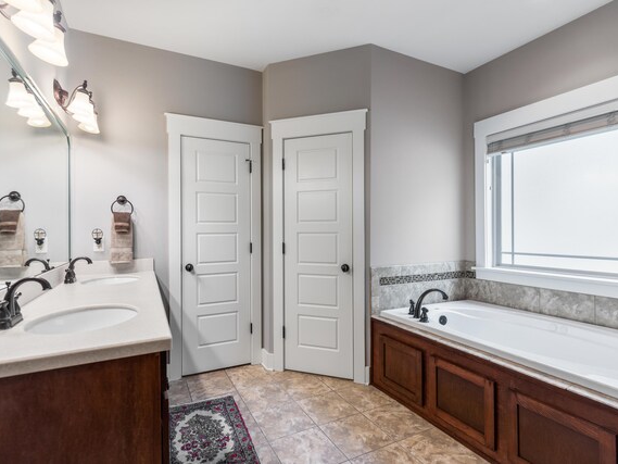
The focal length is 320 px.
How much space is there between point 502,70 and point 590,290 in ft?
6.19

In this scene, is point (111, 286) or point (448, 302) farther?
point (448, 302)

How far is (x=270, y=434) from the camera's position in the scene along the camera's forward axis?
1.93 meters

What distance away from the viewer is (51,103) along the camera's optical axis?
1.99 meters

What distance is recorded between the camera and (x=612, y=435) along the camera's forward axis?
4.35 ft

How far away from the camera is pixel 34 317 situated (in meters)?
1.20

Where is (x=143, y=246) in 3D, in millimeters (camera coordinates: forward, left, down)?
(2496, 1328, 114)

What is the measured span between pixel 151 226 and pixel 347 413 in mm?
2021

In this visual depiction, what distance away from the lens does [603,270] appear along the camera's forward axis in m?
2.37

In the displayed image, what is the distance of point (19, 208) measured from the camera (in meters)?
1.43

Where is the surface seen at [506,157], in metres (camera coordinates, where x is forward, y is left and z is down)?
(2.95, -1.76, -0.67)

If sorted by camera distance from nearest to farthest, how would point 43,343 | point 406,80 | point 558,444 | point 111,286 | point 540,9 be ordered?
point 43,343 → point 558,444 → point 111,286 → point 540,9 → point 406,80

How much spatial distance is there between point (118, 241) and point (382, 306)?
212 cm

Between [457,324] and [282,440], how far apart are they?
165cm

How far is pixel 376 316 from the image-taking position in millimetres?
2607

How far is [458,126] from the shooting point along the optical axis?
310cm

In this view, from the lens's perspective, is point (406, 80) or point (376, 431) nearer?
point (376, 431)

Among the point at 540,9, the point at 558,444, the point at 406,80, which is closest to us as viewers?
the point at 558,444

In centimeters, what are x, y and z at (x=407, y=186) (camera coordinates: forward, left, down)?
(280, -84, -39)

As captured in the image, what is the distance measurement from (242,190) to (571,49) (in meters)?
2.68

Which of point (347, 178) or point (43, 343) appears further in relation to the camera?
point (347, 178)

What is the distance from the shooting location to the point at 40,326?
1.22 meters

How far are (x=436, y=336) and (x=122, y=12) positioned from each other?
3052 millimetres
